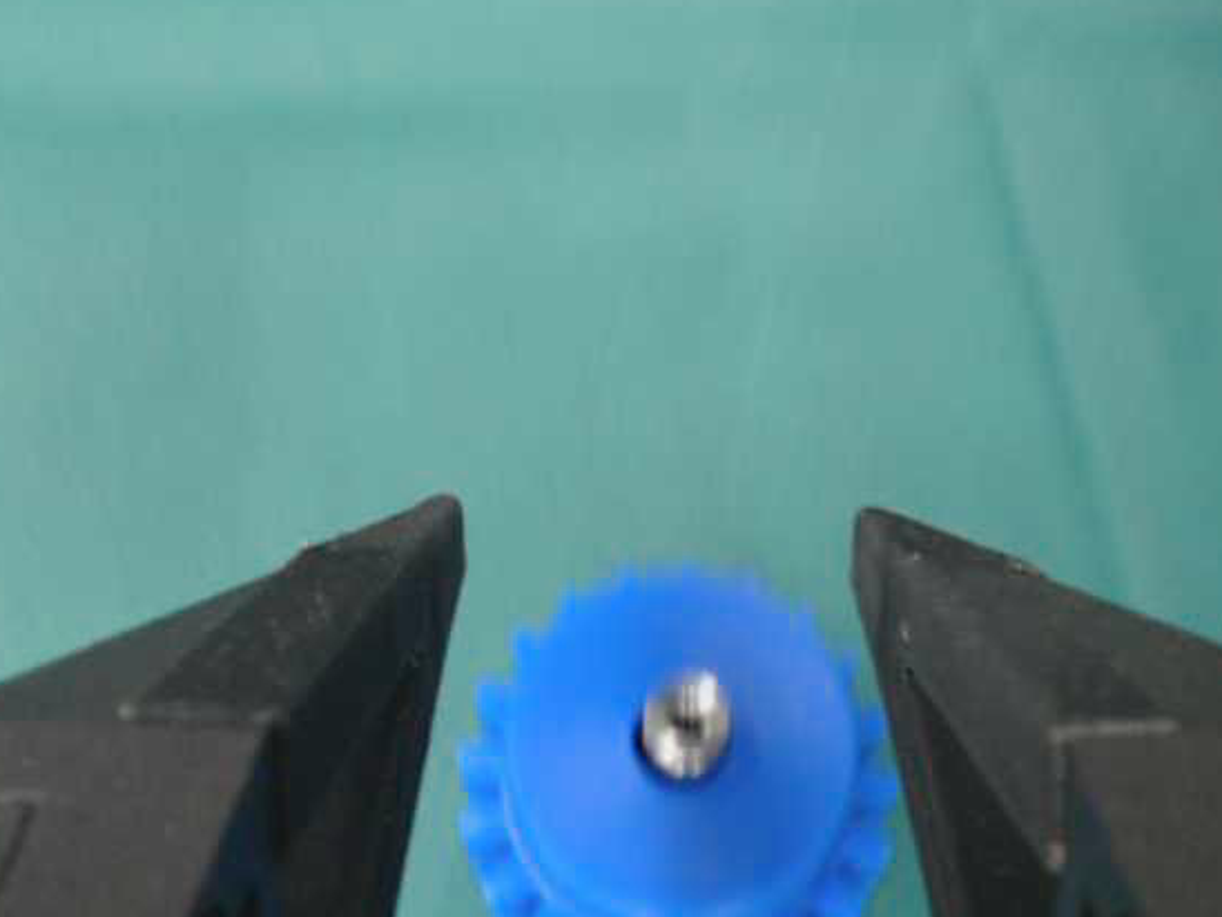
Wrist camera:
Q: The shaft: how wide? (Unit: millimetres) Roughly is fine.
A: 12
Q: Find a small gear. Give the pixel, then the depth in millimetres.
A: <676, 786>, 195 millimeters
